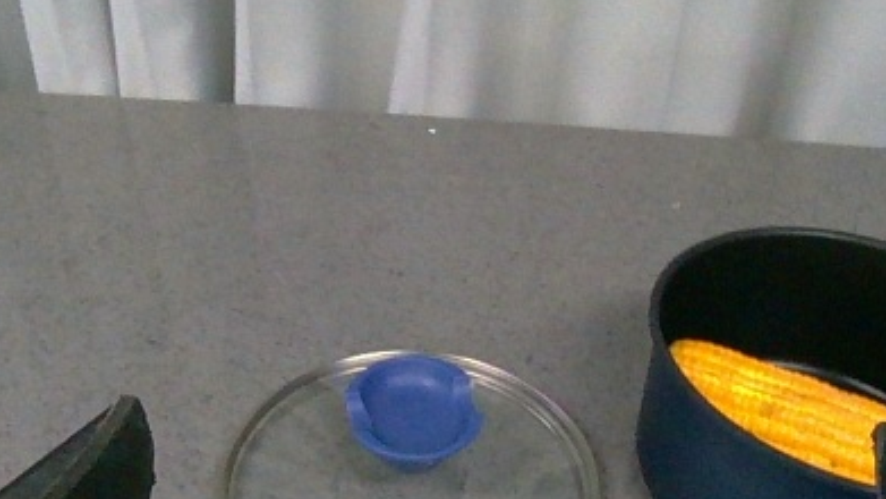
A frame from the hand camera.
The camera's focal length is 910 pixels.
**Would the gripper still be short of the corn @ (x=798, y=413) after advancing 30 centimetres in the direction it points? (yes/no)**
no

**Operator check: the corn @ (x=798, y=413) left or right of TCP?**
right

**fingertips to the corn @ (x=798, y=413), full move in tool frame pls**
right by 15.6 centimetres, then down by 19.1 centimetres, then forward by 22.6 centimetres

